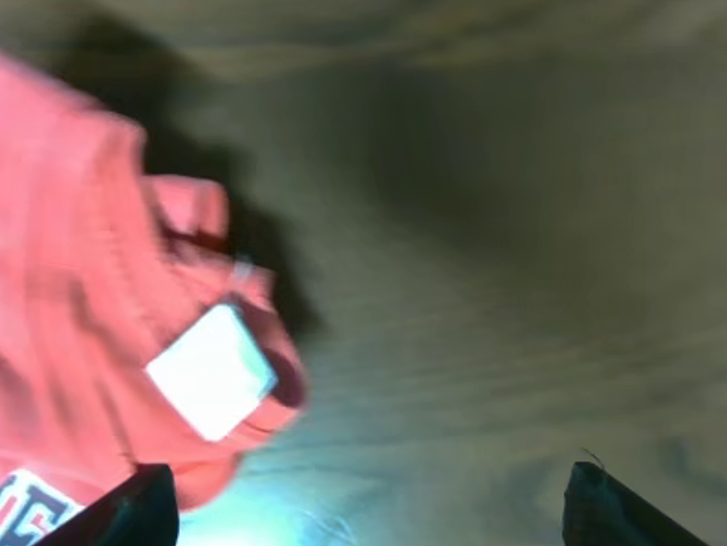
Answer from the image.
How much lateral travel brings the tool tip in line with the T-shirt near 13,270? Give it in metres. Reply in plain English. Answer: The lateral shift required before the jaws line up with the T-shirt near 13,270 is 0.115 m to the left.
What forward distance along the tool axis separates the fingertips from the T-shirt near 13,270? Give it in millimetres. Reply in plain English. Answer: Along where the gripper points, the separation between its tips and the T-shirt near 13,270 is 103 mm.
